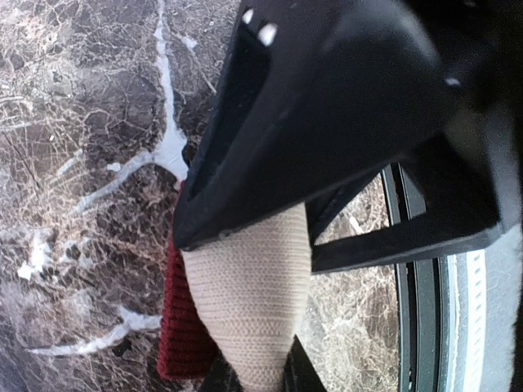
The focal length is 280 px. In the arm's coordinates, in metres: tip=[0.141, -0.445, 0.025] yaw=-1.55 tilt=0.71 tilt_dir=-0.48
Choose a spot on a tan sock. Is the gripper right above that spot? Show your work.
Tan sock: at (249, 277)
Spot straight below the gripper: (244, 331)
Gap right in the image: about -0.011 m
Gap up in the image: about 0.027 m
Image right, in the arm's axes = (cos(yaw), sin(yaw)) = (cos(-1.55), sin(-1.55)) = (0.021, -1.000)
Image up, in the arm's axes = (-sin(yaw), cos(yaw)) = (1.000, 0.021)
Move = gap right * image right + gap up * image up = -0.011 * (0.021, -1.000) + 0.027 * (1.000, 0.021) = (0.027, 0.012) m
New position = tip + move = (0.141, -0.445) + (0.027, 0.012) = (0.168, -0.433) m
Length of the move = sqrt(0.027^2 + 0.012^2) = 0.030 m
Lined up (within 0.02 m)? 0.030 >= 0.02, so no
